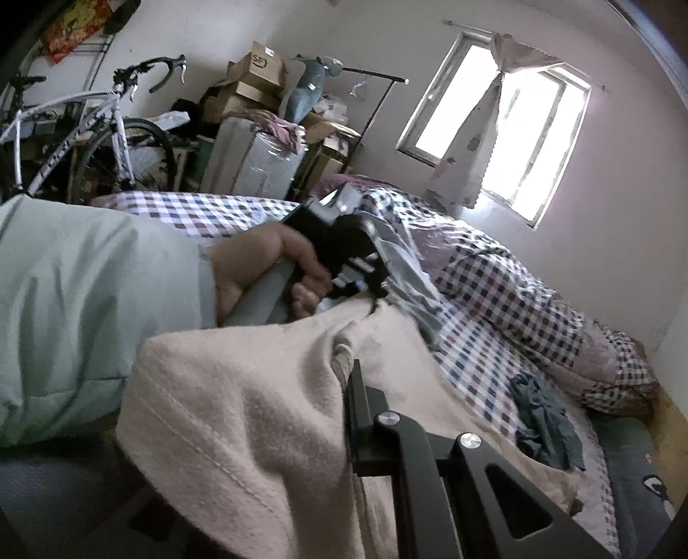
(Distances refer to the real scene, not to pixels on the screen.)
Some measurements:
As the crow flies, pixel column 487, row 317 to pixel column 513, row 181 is 37.2 inches.
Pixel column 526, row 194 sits 44.8 inches from the camera.
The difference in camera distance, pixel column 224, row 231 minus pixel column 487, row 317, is -12.1 inches.
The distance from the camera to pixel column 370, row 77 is 50.0 inches.
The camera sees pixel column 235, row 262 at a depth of 7.0 inches.
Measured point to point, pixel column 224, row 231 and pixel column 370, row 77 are 61.9 inches apart.
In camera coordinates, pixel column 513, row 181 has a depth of 45.9 inches.
